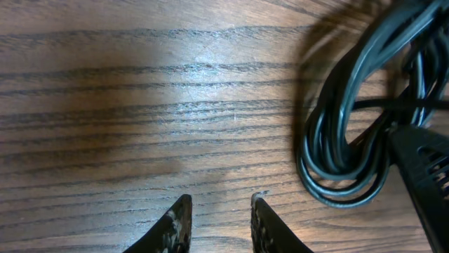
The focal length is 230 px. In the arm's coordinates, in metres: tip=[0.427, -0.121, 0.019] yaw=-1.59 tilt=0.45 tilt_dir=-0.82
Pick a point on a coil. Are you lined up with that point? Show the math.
Coil: pixel (337, 154)
Going straight down, the gripper lands at: (206, 183)
Offset right in the picture ≈ 0.069 m
Offset up in the picture ≈ 0.014 m
Picture right, in the arm's axes = (cos(yaw), sin(yaw)) = (cos(-1.59), sin(-1.59)) = (-0.019, -1.000)
Picture up, in the arm's axes = (-sin(yaw), cos(yaw)) = (1.000, -0.019)
Move = offset right × picture right + offset up × picture up = 0.069 × (-0.019, -1.000) + 0.014 × (1.000, -0.019) = (0.013, -0.069) m
Target = tip + move = (0.427, -0.121) + (0.013, -0.069) = (0.440, -0.190) m
Length of the move = √(0.013² + (-0.069)²) = 0.070 m
Lined up (within 0.02 m)? 0.070 ≥ 0.02, so no
